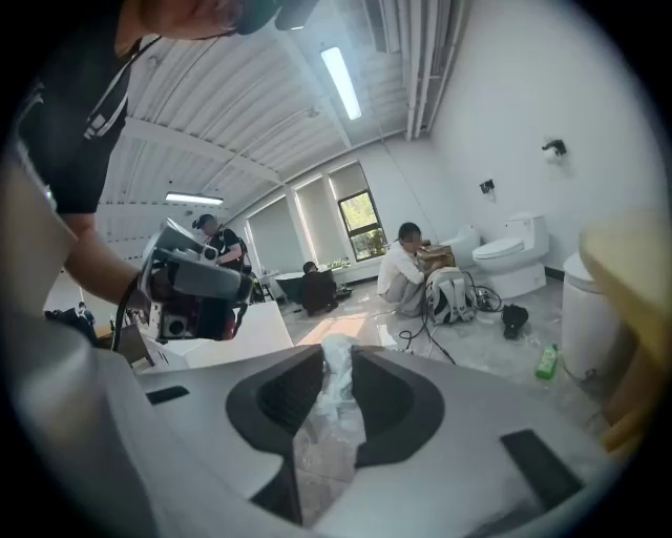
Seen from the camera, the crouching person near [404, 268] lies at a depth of 1341 mm.
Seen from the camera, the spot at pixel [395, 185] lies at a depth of 2681 mm.
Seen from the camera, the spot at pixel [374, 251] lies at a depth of 3260 mm.
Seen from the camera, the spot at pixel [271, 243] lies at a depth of 3829 mm.
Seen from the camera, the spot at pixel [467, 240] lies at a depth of 1850 mm.
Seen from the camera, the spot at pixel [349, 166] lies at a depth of 3043 mm.
